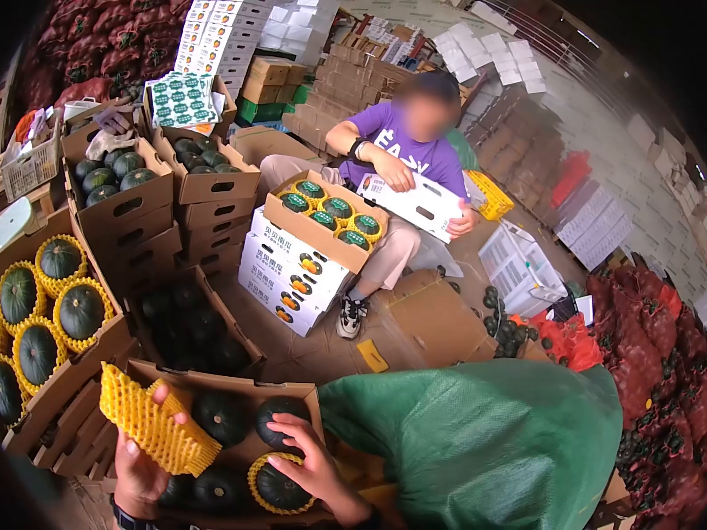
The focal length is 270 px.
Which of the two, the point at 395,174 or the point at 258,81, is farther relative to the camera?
the point at 258,81

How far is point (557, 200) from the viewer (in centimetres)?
340.0

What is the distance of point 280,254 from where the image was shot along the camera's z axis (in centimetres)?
82.3

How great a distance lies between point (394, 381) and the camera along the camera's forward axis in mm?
491

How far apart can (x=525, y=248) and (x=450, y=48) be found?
308.6cm

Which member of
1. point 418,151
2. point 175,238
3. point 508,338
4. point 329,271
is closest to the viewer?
point 175,238

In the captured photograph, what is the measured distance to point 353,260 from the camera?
2.448ft

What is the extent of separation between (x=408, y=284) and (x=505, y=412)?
0.94 metres

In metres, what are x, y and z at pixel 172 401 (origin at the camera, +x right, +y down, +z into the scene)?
(-0.211, 0.155, 0.231)

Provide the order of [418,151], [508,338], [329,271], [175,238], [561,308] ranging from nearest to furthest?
[175,238], [329,271], [418,151], [508,338], [561,308]

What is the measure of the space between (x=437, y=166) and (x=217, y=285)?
955mm

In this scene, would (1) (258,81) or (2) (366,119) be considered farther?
(1) (258,81)

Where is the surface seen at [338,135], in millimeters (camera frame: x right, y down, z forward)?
(-53, -402, 774)

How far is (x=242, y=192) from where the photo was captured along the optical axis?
0.73 meters

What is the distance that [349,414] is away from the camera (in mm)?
538

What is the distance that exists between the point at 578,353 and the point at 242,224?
86.52 inches

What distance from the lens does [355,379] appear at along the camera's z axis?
0.57 metres

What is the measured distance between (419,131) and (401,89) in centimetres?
16.7

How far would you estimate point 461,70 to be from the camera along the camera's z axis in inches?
110.58

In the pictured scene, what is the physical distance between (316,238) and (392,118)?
518 millimetres

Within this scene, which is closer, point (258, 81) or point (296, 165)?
point (296, 165)

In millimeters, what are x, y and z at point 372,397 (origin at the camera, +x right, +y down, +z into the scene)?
(36, 278, 521)

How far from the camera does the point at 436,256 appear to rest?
1.57m
